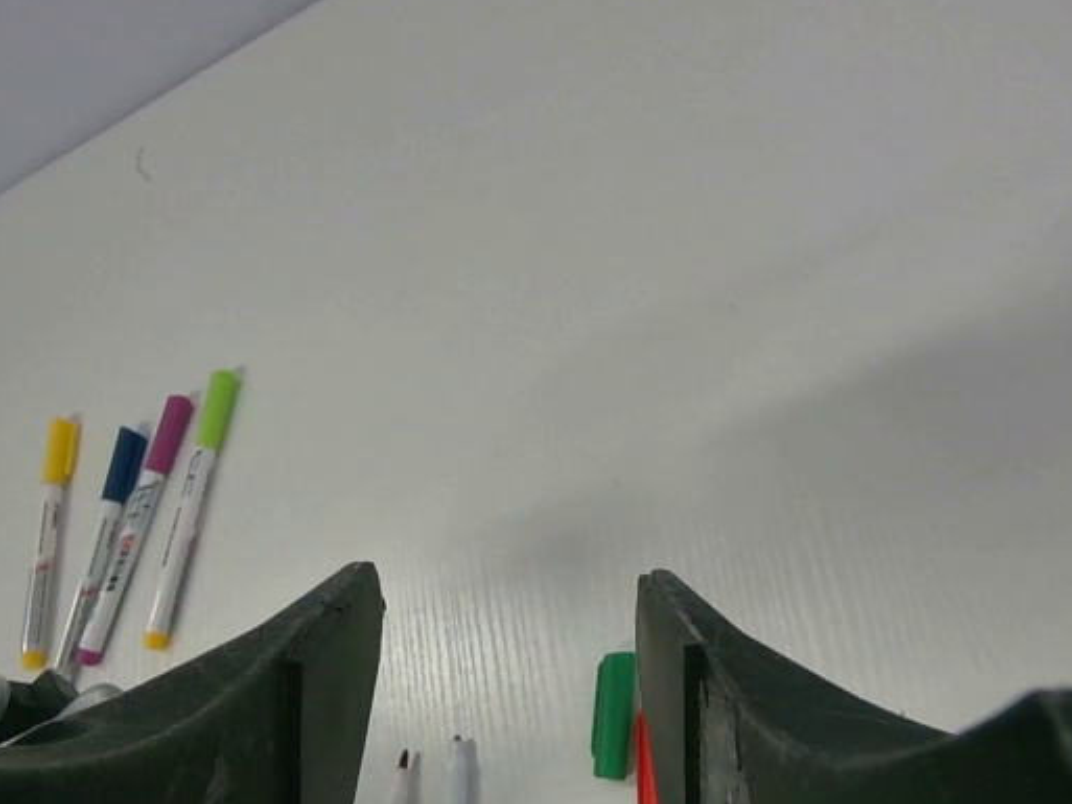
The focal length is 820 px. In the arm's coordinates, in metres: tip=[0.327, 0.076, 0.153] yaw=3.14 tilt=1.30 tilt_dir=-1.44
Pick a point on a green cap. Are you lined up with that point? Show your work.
Green cap: at (224, 381)
Spot straight below the gripper: (725, 683)
Gap right in the picture: about -0.239 m
Gap up in the picture: about 0.165 m
Picture right, in the arm's axes = (cos(yaw), sin(yaw)) = (cos(3.14), sin(3.14)) = (-1.000, 0.002)
Picture up, in the arm's axes = (-sin(yaw), cos(yaw)) = (-0.002, -1.000)
Move = gap right * picture right + gap up * picture up = -0.239 * (-1.000, 0.002) + 0.165 * (-0.002, -1.000) = (0.239, -0.165) m
Goal = tip + move = (0.327, 0.076) + (0.239, -0.165) = (0.566, -0.089) m
Length of the move = sqrt(0.239^2 + (-0.165)^2) = 0.290 m
Lined up (within 0.02 m)? 0.290 >= 0.02, so no
